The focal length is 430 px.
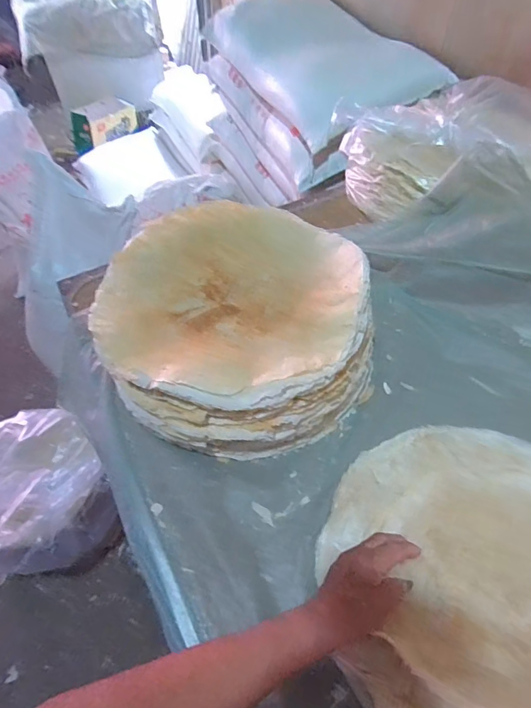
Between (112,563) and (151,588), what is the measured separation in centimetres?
86.8

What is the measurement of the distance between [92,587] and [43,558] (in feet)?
0.930

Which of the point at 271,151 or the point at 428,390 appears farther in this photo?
the point at 271,151

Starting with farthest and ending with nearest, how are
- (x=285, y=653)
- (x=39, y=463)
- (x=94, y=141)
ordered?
(x=94, y=141)
(x=39, y=463)
(x=285, y=653)

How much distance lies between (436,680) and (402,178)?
740mm

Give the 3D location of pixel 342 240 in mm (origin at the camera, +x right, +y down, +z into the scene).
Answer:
(111, -163, 616)

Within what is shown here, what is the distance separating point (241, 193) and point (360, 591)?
62.32 inches

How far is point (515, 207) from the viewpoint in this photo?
2.094ft

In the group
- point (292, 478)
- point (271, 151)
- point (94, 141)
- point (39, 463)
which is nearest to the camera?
point (292, 478)

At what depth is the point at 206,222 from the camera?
66.5cm

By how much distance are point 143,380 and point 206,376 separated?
2.75 inches

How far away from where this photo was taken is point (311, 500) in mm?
535

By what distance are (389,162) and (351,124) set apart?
0.623ft

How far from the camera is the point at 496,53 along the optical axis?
3.467 ft

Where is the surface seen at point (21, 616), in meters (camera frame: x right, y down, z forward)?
(-0.700, 0.752, 1.226)

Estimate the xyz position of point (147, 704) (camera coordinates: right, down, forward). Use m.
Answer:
(-0.081, 0.241, 0.294)

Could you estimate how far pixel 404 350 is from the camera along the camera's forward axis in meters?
0.668

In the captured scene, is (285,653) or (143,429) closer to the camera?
(285,653)

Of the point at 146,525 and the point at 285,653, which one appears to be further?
the point at 146,525

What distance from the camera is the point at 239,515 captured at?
1.698 ft

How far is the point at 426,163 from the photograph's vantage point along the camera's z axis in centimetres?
83.9

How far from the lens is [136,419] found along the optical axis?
1.873 feet

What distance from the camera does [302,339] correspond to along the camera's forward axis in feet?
1.697
